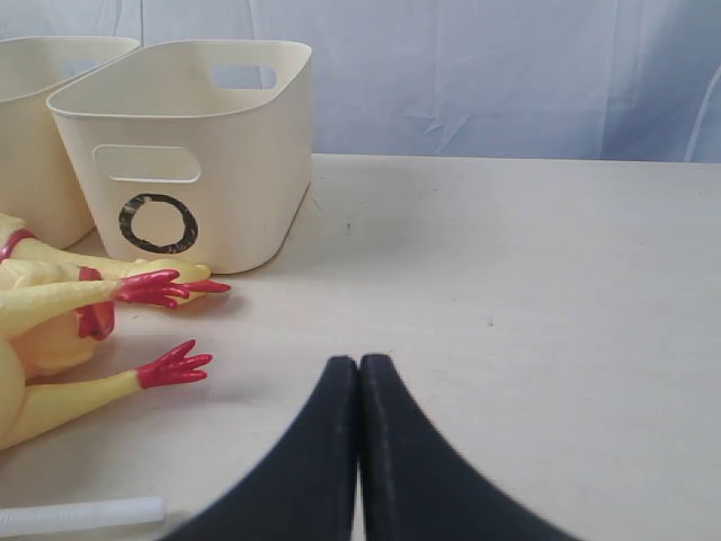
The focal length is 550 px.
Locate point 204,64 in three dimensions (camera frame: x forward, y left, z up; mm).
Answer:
(619, 171, 202)

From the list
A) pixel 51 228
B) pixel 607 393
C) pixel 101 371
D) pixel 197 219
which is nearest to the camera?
pixel 607 393

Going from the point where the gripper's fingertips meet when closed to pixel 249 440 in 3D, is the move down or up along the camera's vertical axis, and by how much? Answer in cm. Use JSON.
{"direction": "down", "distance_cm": 8.4}

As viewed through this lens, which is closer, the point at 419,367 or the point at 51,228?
the point at 419,367

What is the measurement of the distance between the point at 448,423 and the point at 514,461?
43 millimetres

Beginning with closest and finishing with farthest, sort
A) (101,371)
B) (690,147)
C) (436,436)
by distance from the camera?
(436,436), (101,371), (690,147)

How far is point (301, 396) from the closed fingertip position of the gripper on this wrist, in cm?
25.5

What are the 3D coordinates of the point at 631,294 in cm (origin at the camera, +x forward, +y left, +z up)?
(44.6, -21.7, -3.8)

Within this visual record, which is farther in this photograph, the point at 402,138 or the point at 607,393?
the point at 402,138

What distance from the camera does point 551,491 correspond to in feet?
0.995

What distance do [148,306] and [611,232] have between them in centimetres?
41.9

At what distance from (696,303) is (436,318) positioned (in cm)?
20.2

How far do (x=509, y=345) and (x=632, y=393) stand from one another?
82 millimetres

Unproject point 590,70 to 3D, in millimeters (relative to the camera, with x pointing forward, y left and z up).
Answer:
(708, -294, 223)

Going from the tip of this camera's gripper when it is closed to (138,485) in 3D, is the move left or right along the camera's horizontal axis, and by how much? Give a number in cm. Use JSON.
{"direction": "left", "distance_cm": 12.3}

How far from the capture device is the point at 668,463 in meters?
0.316

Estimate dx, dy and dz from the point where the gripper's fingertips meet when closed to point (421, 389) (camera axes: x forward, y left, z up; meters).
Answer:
(0.246, -0.042, -0.062)

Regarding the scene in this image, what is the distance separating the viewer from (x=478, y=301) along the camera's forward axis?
44.3 centimetres

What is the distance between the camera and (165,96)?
0.600 metres

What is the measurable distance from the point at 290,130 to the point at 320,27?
321mm

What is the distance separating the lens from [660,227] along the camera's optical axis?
53.3 cm

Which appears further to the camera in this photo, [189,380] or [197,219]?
[197,219]

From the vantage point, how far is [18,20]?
32.74 inches

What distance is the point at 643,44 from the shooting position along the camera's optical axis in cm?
68.3

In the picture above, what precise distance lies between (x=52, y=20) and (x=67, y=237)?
0.481m

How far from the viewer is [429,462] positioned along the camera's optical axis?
0.250 ft

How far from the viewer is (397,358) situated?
390 millimetres
